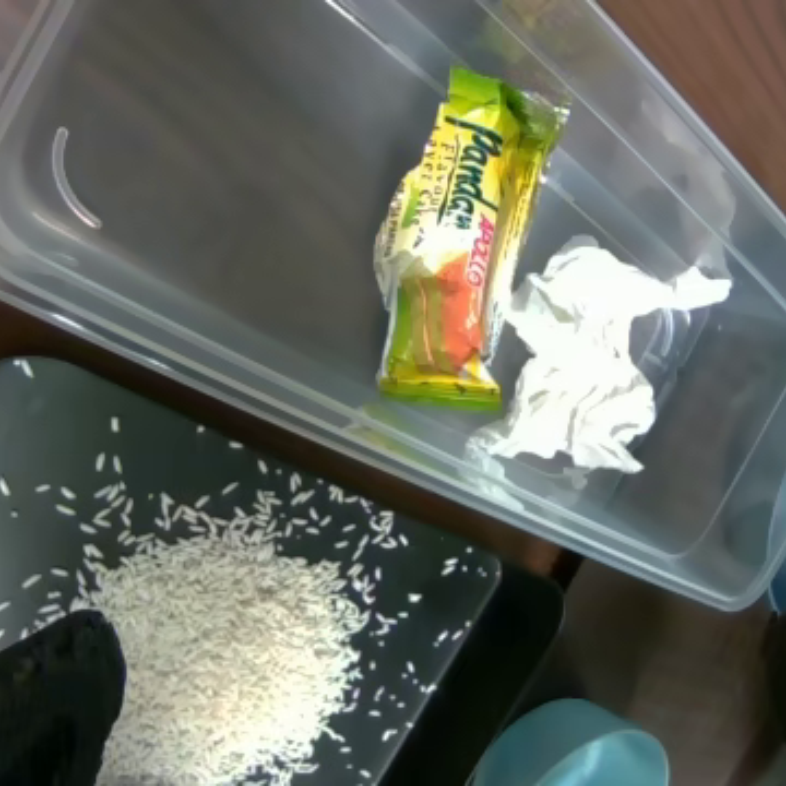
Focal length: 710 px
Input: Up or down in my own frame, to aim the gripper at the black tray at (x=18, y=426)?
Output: down
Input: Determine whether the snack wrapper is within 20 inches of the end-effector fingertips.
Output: yes
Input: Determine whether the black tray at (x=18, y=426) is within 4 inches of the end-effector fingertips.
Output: no
